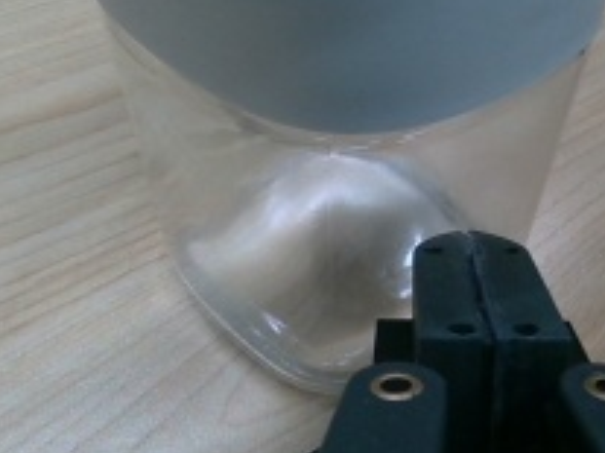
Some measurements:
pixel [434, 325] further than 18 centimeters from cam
no
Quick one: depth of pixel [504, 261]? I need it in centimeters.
10.8 centimeters
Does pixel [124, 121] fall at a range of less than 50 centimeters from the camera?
yes
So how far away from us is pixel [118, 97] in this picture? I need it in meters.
0.313 meters
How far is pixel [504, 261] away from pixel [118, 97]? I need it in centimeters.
24.6 centimeters
